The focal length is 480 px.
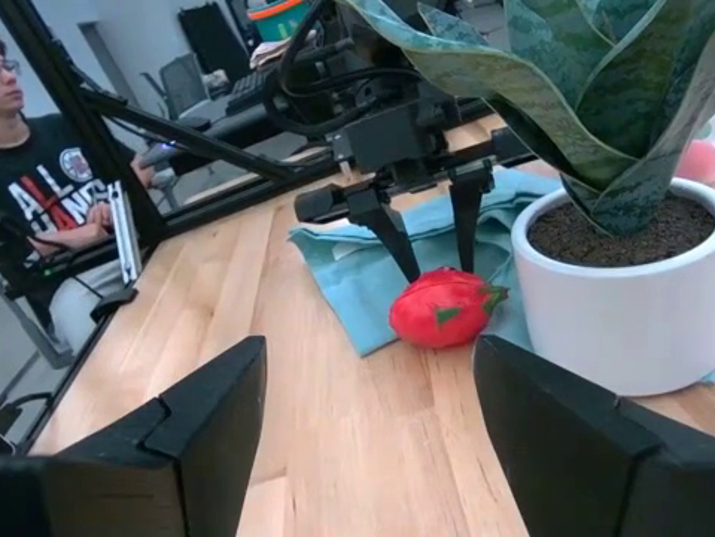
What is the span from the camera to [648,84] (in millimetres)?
182

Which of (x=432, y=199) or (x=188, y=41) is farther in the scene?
(x=188, y=41)

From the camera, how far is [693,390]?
0.241m

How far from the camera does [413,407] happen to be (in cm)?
28.9

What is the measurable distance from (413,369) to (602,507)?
0.251 meters

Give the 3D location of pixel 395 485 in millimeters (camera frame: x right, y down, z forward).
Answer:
(19, 112, 251)

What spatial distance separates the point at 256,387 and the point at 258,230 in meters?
0.558

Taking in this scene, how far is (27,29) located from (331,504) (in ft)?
2.126

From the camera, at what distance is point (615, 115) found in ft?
0.636

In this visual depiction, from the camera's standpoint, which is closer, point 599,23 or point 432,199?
point 599,23

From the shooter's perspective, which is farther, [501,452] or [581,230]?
[581,230]

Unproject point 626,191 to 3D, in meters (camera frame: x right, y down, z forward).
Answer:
(0.114, -0.033, 0.212)

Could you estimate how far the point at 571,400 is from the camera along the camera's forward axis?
7.6 cm

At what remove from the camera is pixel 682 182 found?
0.246 metres

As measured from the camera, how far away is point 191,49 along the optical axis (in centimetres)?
411.9

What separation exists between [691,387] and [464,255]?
0.502 ft

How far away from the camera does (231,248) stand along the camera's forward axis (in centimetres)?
61.4

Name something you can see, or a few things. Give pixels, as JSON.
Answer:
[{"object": "seated person", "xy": [11, 166]}]
